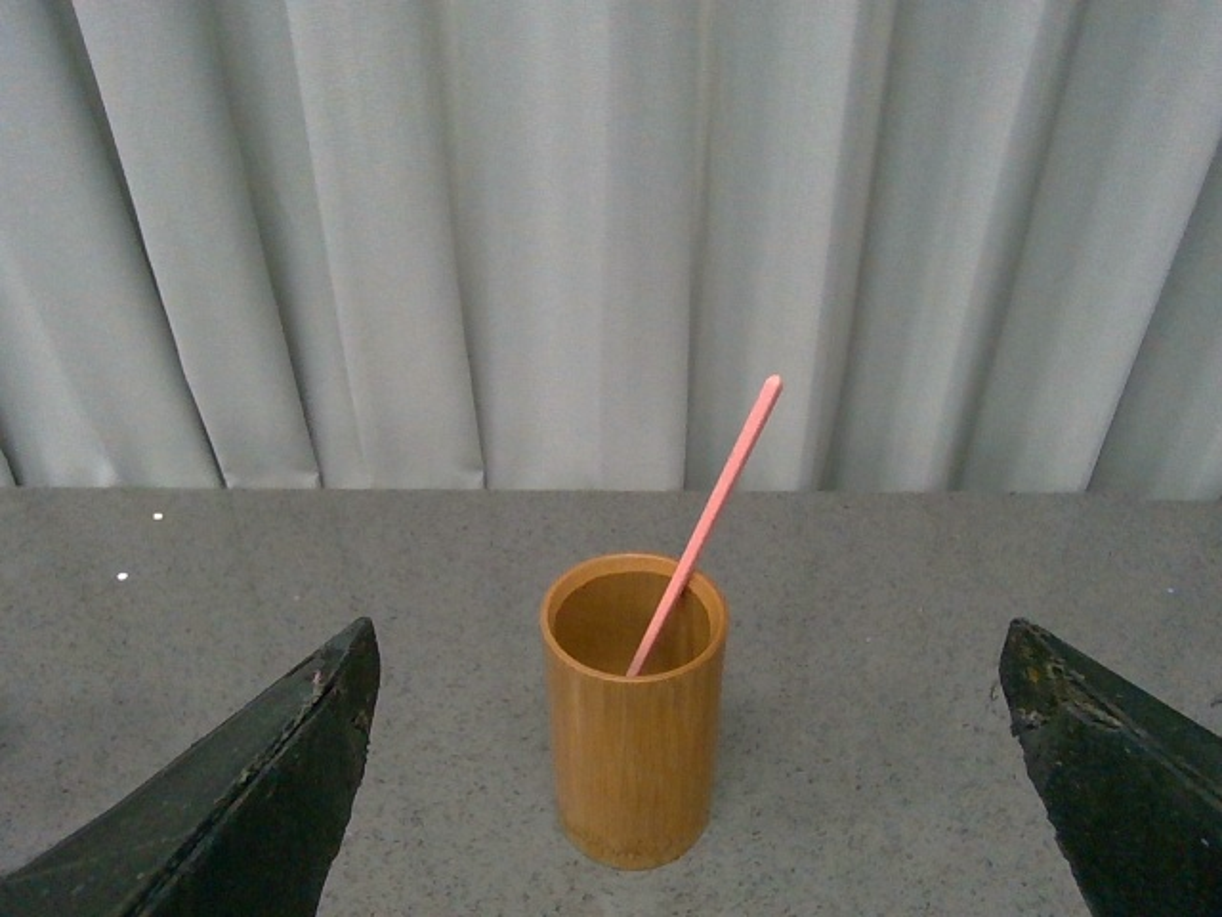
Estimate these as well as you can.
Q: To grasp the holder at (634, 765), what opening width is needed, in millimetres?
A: 72 millimetres
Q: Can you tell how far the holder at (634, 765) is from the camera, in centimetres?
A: 31.8 centimetres
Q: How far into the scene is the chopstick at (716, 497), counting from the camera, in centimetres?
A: 33.4 centimetres
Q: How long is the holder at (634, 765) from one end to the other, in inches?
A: 5.8 inches
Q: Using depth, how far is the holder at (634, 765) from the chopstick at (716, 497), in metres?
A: 0.118 metres
